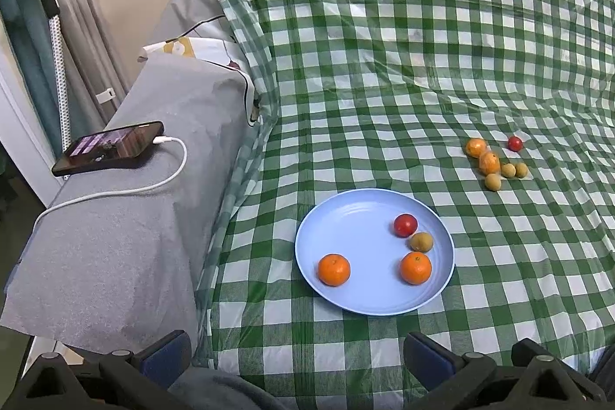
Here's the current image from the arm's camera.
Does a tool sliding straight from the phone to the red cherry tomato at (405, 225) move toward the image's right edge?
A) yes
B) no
A
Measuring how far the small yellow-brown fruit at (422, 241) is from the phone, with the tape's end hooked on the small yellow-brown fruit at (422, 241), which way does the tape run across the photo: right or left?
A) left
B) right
A
